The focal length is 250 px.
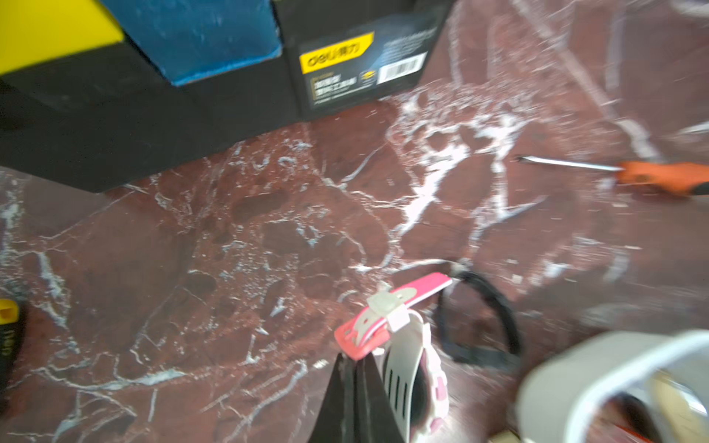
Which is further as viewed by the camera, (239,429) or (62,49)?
(239,429)

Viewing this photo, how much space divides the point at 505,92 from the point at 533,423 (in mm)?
288

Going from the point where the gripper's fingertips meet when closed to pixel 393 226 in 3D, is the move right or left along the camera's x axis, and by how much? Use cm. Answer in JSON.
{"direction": "right", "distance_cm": 3.7}

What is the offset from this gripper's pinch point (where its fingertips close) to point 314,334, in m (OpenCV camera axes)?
(-0.034, 0.041, 0.116)

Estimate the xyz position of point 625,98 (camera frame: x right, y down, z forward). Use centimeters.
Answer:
(30.3, -12.8, 27.6)

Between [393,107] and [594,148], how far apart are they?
217mm

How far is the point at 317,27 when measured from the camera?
0.148 meters

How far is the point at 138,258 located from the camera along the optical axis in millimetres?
218

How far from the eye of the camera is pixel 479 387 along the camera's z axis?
210 mm

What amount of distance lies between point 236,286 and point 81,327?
0.418 ft

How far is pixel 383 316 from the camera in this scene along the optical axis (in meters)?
0.087

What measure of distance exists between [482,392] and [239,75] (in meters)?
0.294

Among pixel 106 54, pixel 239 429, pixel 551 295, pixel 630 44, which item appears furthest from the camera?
pixel 630 44

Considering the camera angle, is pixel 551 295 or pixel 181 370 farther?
pixel 551 295

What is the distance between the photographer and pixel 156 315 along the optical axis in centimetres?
20.9

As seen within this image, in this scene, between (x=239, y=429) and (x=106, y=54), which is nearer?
(x=106, y=54)

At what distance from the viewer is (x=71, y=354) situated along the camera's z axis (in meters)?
0.201

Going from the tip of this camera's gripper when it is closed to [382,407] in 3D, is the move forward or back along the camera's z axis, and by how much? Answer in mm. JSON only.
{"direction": "back", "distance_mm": 29}

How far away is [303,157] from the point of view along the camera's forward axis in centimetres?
24.3

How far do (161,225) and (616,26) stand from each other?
54.1 cm

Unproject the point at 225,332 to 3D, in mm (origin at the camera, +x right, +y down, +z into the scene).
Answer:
(-108, 88, 209)

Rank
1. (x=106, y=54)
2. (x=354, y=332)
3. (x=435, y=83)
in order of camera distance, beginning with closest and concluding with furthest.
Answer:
(x=354, y=332)
(x=106, y=54)
(x=435, y=83)

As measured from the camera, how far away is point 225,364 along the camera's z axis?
0.671 ft

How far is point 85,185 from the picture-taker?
0.206 m

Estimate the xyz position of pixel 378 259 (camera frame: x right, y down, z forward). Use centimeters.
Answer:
(2.3, 3.4, 22.7)

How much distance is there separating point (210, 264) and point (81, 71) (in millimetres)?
145

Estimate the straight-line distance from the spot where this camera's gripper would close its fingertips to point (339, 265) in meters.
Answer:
0.130
